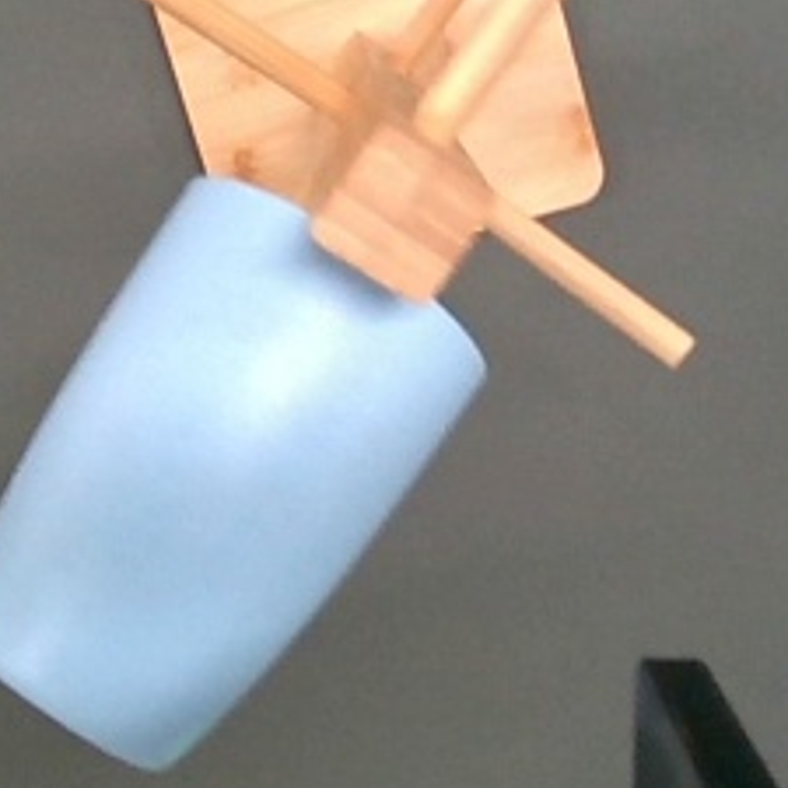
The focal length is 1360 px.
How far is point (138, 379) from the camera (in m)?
0.267
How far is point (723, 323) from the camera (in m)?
0.592
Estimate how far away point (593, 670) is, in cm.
62.3
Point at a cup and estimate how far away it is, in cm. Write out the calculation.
Position in the image: (257, 401)
Opposite edges: (65, 385), (341, 578)
Size in the image = √((341 − 65)² + (578 − 385)²) = 337 px
Physical size ≈ 6.8 cm
Distance from the camera = focal length × physical size ÷ size in the image = 1360 × 6.8 ÷ 337 = 27.4 cm
